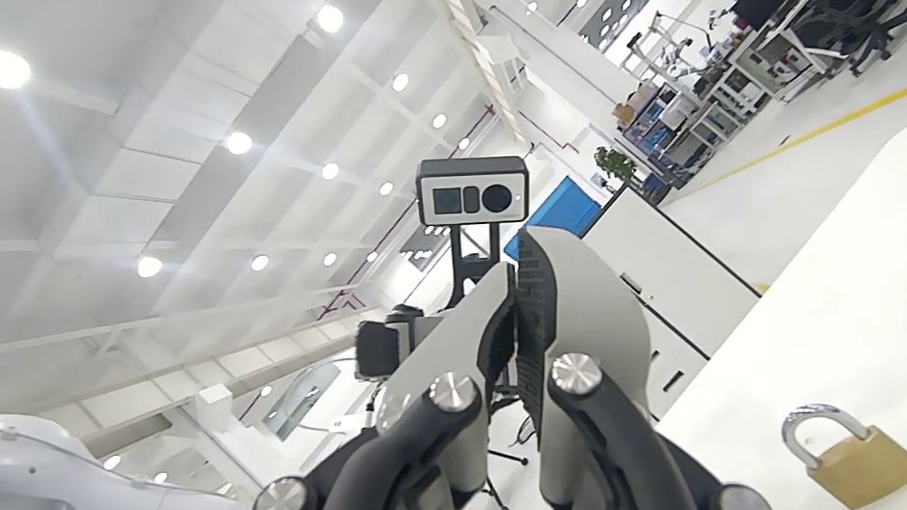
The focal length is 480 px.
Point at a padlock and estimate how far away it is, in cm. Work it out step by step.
Pixel: (854, 461)
Endpoints: (792, 411), (893, 492)
Apparent span = √((893 - 792)² + (492 - 411)²) = 129 px
Actual span ≈ 6.1 cm
Depth = focal length × actual span / apparent span = 480 × 6.1 / 129 = 22.7 cm
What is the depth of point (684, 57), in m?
5.733
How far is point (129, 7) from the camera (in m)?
2.468
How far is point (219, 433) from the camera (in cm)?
468.1
